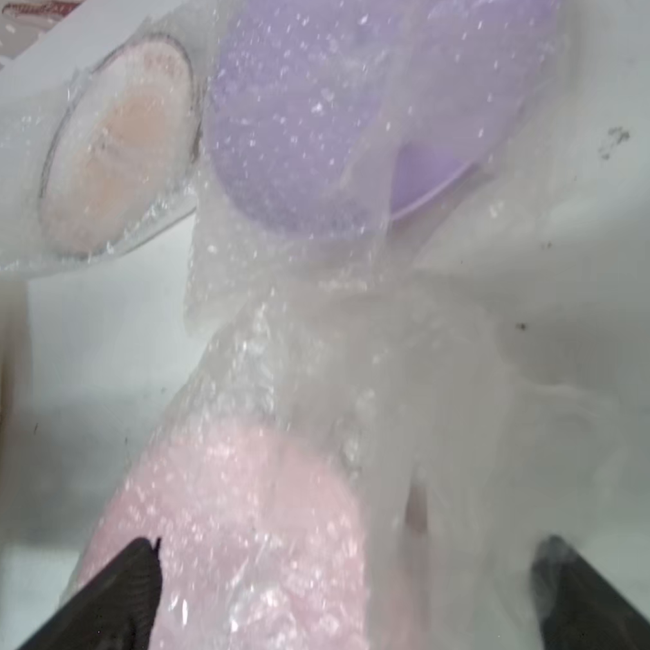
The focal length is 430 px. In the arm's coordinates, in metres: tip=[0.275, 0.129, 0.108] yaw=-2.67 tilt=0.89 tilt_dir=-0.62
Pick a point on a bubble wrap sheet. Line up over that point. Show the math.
Bubble wrap sheet: pixel (390, 42)
Spot straight below the gripper: (466, 514)
Gap right in the image ≈ -0.014 m
Gap up in the image ≈ 0.204 m
Image right, in the arm's axes = (cos(yaw), sin(yaw)) = (cos(-2.67), sin(-2.67)) = (-0.891, -0.454)
Image up, in the arm's axes = (-sin(yaw), cos(yaw)) = (0.454, -0.891)
Move = gap right × image right + gap up × image up = -0.014 × (-0.891, -0.454) + 0.204 × (0.454, -0.891) = (0.105, -0.175) m
Goal = tip + move = (0.275, 0.129) + (0.105, -0.175) = (0.380, -0.046) m
Length of the move = √(0.105² + (-0.175)²) = 0.204 m
Lined up before moving (within 0.02 m)? 0.204 ≥ 0.02, so no
